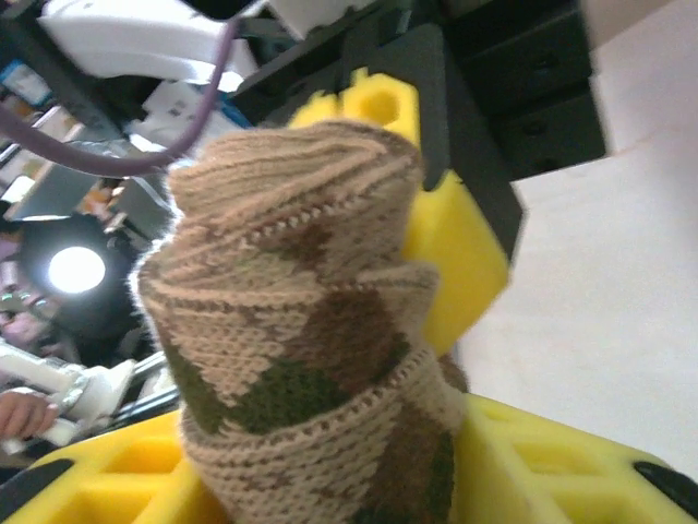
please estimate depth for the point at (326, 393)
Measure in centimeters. ~5.6 centimeters
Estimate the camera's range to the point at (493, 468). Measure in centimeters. ~6.6 centimeters
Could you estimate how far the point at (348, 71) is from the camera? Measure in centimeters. ~10.2 centimeters
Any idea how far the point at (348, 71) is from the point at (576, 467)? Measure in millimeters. ~93 millimeters
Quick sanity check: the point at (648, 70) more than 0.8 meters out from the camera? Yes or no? No
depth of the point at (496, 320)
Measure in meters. ~0.413 meters
